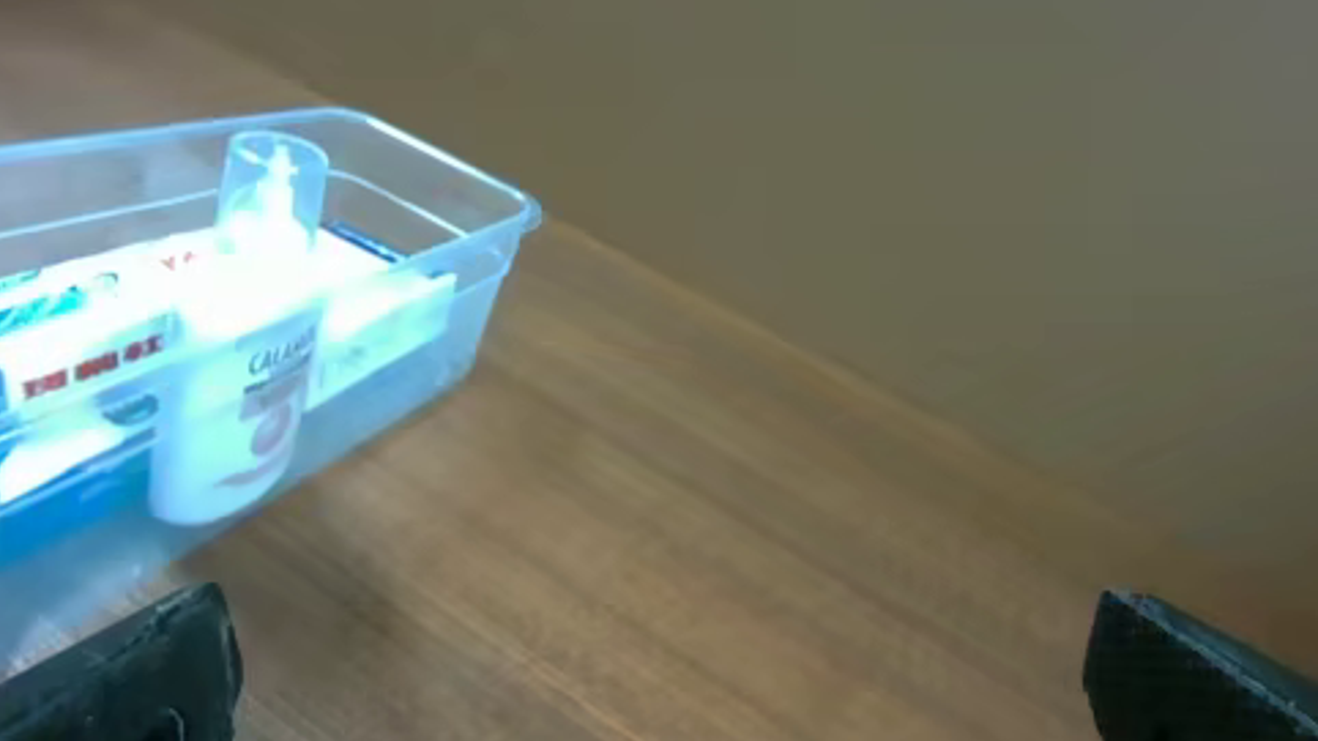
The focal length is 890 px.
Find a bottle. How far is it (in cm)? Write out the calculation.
Position in the image: (247, 296)
Opposite edges: (218, 518), (273, 134)
Apparent size = sqrt((273 - 218)^2 + (518 - 134)^2) = 388 px
Real size ≈ 14.1 cm
Depth = focal length * real size / apparent size = 890 * 14.1 / 388 = 32.3 cm
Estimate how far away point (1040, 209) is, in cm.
55.4
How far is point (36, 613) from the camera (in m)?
0.265
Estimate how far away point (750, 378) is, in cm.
57.8
